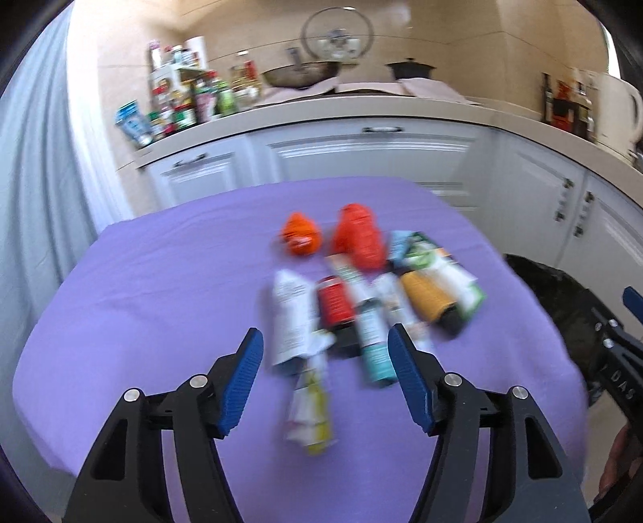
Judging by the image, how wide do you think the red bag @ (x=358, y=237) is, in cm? 5.0 cm
